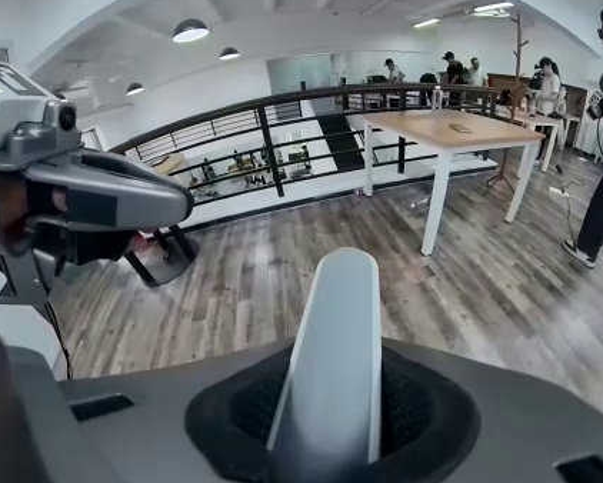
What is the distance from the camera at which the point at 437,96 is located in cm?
101.9

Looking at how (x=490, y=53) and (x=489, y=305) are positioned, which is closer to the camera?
(x=489, y=305)

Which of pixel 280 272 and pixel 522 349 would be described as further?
pixel 280 272

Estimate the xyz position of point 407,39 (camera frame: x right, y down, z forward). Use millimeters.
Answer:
(3167, -6516, 4719)

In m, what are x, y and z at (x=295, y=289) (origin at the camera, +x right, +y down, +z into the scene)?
(-0.042, 0.289, 1.302)

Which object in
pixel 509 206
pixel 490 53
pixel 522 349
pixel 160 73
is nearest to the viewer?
pixel 522 349

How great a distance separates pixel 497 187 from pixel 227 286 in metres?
2.717

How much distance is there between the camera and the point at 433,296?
1035 millimetres

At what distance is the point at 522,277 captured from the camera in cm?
91.6

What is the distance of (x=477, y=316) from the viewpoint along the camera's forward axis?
0.865m

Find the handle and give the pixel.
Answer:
[337,337]

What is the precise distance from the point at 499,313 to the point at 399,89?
6.338 feet

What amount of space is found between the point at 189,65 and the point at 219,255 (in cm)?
673.2

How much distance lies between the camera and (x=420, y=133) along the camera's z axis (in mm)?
947

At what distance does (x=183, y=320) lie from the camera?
4.152 feet

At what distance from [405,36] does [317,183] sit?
7052 mm

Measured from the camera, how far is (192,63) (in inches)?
195.28

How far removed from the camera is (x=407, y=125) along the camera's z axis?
1126 millimetres
